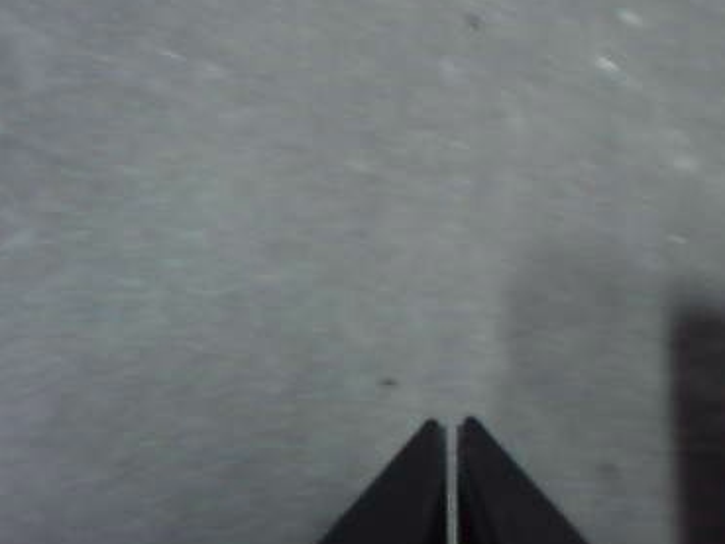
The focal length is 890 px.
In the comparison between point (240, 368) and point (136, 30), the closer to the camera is point (240, 368).
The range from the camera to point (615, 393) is 30.3 centimeters.
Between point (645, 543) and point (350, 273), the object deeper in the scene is point (350, 273).
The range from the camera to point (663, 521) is 27.1 centimeters.
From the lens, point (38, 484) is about 22.7 centimeters away.
